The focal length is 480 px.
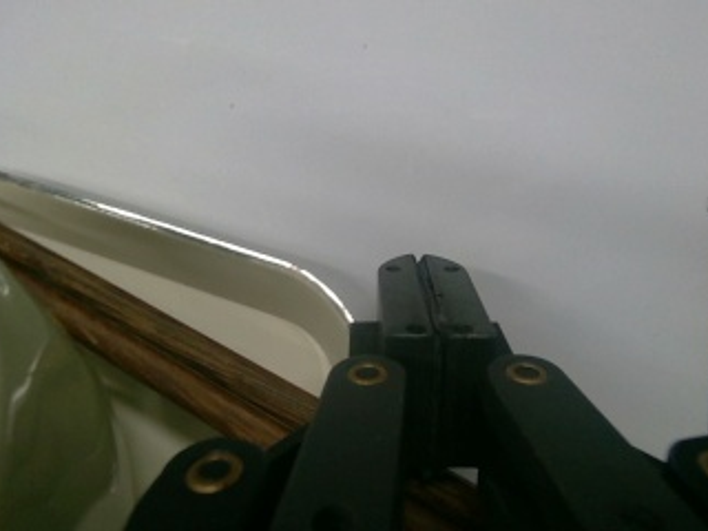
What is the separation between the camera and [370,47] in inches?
6.00

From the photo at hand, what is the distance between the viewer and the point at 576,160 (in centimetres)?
12.9

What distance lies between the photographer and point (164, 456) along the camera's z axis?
0.109 metres

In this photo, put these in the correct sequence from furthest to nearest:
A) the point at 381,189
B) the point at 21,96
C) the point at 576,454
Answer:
1. the point at 21,96
2. the point at 381,189
3. the point at 576,454

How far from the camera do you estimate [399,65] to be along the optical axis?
0.487ft

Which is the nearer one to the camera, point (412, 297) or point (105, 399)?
point (412, 297)

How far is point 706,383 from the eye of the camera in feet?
0.339

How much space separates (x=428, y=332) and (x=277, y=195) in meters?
0.075

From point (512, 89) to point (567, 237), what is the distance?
50mm

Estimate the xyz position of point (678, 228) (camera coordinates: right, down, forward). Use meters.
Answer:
(0.083, -0.009, 0.118)

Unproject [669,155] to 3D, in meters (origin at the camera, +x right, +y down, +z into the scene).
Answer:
(0.086, -0.030, 0.126)

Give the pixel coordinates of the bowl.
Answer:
[9, 388]

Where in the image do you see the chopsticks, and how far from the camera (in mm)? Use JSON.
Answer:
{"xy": [131, 332], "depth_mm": 120}

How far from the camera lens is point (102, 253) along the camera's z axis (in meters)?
0.132

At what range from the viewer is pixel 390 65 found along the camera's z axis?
149 millimetres

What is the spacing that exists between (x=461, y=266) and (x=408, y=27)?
8.6cm

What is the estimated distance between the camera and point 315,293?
9.6 centimetres

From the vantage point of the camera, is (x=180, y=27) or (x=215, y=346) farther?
(x=180, y=27)
